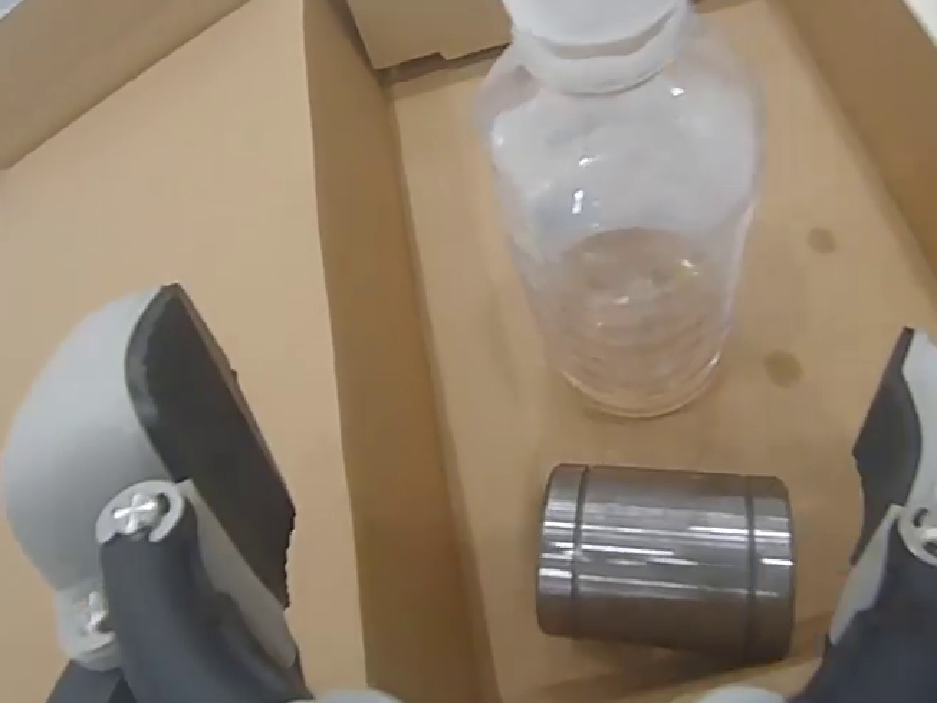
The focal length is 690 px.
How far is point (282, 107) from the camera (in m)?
0.267
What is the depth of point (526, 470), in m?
0.253
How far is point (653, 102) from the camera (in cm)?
12.7
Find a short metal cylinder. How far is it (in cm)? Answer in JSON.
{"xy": [663, 565], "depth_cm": 18.6}
